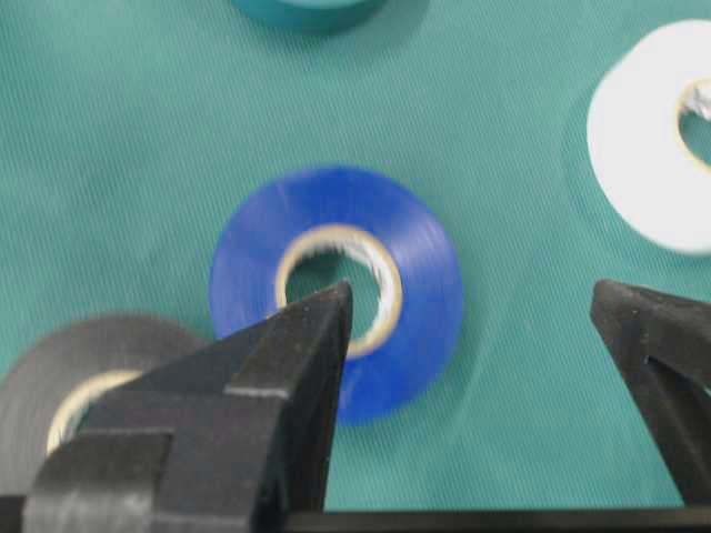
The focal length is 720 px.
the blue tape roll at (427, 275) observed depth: 21.5 cm.
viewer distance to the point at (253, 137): 23.5 cm.
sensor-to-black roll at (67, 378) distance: 19.4 cm.
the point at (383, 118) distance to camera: 24.3 cm.
